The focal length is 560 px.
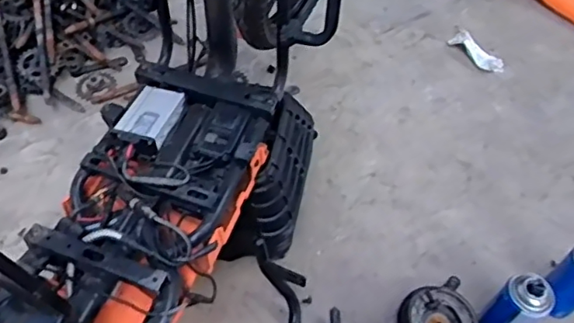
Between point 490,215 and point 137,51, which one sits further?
point 137,51

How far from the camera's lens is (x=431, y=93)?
1297mm

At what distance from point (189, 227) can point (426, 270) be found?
0.467 m

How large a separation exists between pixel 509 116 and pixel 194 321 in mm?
817

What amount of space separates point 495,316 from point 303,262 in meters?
0.323

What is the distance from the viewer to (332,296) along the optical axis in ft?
3.198

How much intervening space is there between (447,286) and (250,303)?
0.326 metres

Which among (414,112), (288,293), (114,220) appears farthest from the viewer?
(414,112)

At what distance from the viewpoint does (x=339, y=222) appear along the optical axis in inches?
41.82

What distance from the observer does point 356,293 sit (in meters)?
0.984

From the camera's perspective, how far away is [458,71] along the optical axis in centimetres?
131.6

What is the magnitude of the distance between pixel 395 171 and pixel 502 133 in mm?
282

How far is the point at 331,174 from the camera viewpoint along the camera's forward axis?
3.685 ft

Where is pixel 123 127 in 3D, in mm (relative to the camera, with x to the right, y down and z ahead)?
(-236, -49, 792)

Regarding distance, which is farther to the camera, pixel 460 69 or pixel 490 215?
pixel 460 69

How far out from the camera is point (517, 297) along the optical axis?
832mm

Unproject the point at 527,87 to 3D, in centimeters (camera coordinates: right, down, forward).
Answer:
(57.6, -18.0, 133.3)

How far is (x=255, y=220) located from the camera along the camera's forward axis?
0.892m

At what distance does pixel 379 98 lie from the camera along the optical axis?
123.7 cm

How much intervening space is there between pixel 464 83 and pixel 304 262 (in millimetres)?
609

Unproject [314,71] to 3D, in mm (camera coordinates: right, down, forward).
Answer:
(62, -210, 1267)

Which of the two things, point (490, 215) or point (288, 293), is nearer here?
point (288, 293)

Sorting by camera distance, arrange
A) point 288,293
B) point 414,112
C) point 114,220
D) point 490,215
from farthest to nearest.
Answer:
point 414,112, point 490,215, point 288,293, point 114,220
